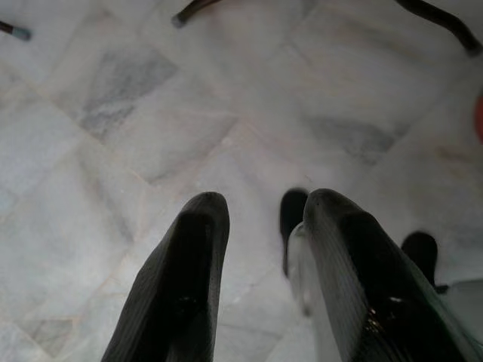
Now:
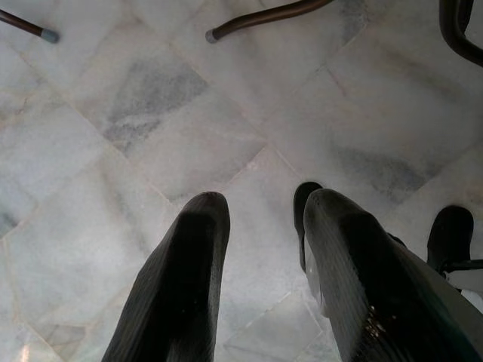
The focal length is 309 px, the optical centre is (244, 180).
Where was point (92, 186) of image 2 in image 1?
[71, 176]
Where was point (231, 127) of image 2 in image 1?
[203, 105]
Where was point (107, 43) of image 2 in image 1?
[78, 36]
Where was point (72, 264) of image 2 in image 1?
[55, 256]
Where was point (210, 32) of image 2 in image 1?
[176, 16]
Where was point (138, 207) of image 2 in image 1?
[117, 192]
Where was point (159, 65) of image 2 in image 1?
[130, 53]
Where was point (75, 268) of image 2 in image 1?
[58, 260]
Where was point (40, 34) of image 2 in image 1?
[11, 31]
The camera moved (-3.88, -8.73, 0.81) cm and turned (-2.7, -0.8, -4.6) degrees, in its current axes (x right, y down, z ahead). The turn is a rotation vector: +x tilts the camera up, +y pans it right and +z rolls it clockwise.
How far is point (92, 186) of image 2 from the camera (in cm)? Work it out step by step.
In image 1: (71, 176)
Lens distortion: small
Corrected for the turn = (71, 176) rotated by (2.7, 0.8, 4.6) degrees = (78, 148)
Shift in y = 148 - 186 = -38 px
Pixels from centre = 148 - 180 = -32 px
Depth = (focal length * move down - pixels from centre * move ahead) / shift = (309 * (-8.73) - (-32) * 0.81) / (-38) = (-2697.57 - (-25.92)) / (-38) = -2671.65 / (-38) = 70.3 cm
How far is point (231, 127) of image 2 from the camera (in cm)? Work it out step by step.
In image 1: (203, 105)
Lens distortion: small
Corrected for the turn = (203, 105) rotated by (2.7, 0.8, 4.6) degrees = (214, 87)
Shift in y = 87 - 127 = -40 px
Pixels from centre = 87 - 180 = -93 px
Depth = (focal length * move down - pixels from centre * move ahead) / shift = (309 * (-8.73) - (-93) * 0.81) / (-40) = (-2697.57 - (-75.33)) / (-40) = -2622.24 / (-40) = 65.6 cm
